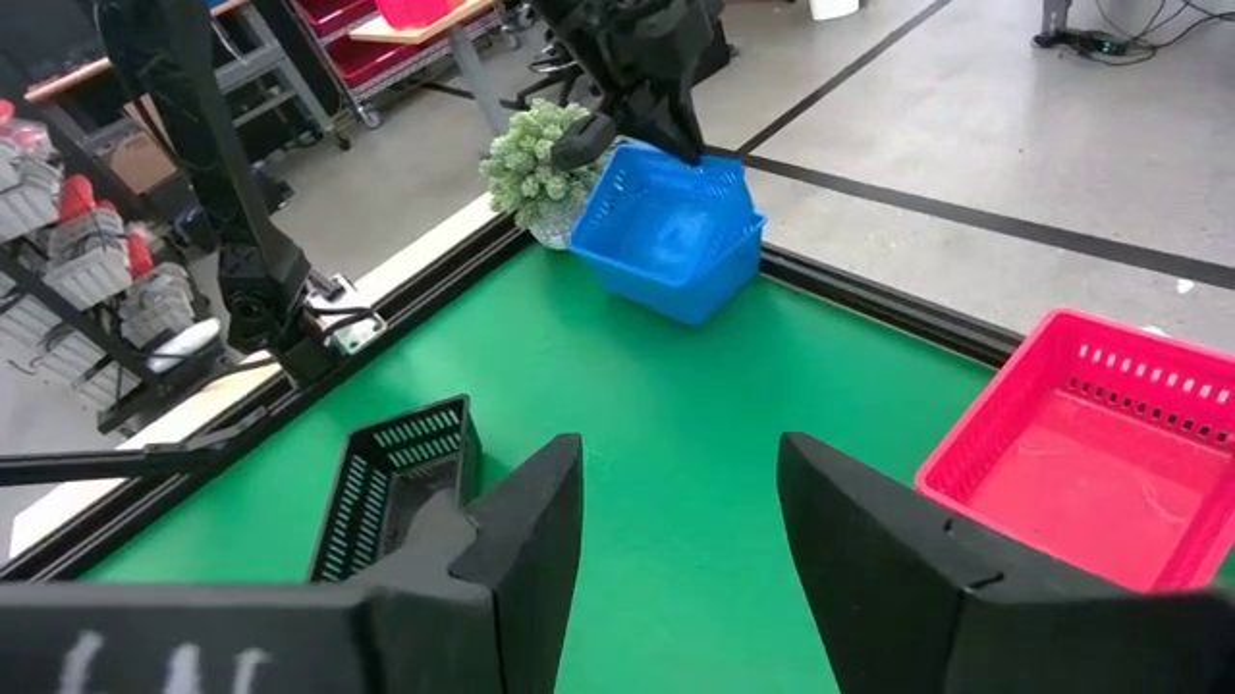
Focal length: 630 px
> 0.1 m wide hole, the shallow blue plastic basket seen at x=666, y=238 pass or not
No
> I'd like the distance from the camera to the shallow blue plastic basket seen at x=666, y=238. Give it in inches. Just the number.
24.2
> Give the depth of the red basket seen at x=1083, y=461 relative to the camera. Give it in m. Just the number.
0.356
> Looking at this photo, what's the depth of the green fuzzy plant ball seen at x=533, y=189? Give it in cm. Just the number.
62.5
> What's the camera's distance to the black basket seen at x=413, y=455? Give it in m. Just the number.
0.528
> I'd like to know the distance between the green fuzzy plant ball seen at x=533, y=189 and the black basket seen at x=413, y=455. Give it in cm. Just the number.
28.2
